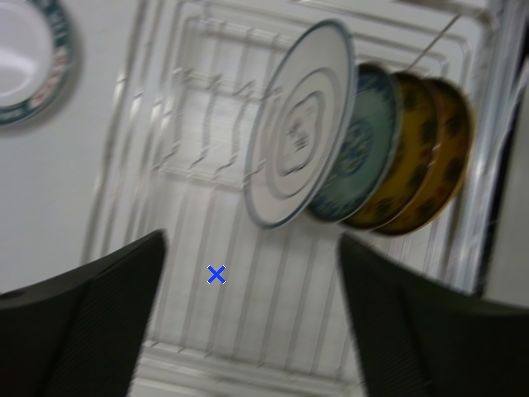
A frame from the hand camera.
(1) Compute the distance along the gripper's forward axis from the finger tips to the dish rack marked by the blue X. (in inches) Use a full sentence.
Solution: Looking down the gripper's axis, the fingertips are behind the dish rack marked by the blue X by 3.7 inches.
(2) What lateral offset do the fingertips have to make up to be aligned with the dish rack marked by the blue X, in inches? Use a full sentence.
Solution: The left/right gap between the gripper fingers and the dish rack marked by the blue X measures 2.0 inches left.
